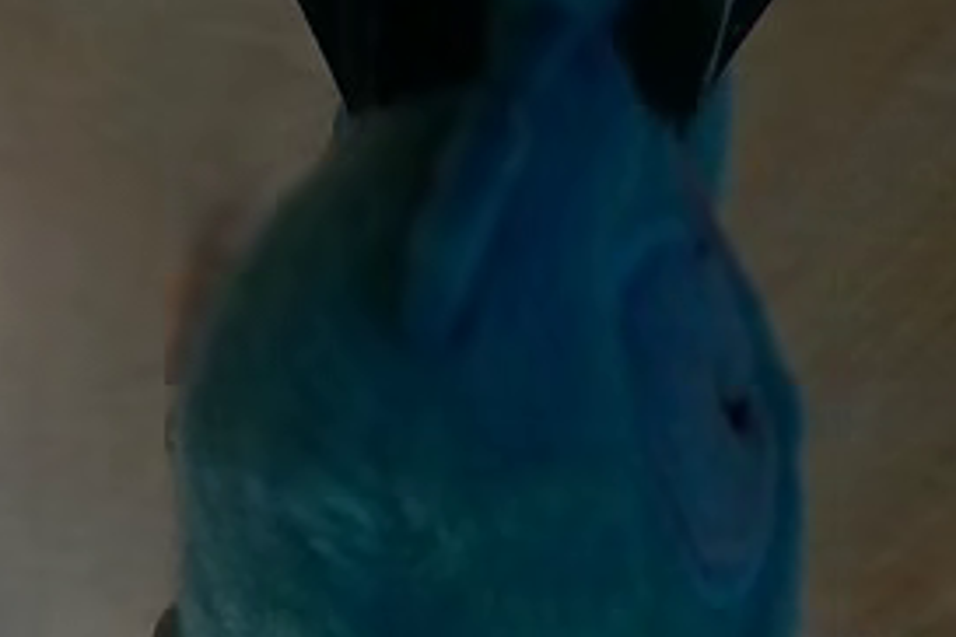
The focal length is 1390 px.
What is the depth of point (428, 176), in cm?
6.9
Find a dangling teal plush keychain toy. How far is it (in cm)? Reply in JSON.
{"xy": [478, 635], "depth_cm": 7.1}
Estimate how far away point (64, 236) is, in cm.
25.7
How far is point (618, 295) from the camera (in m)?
0.073
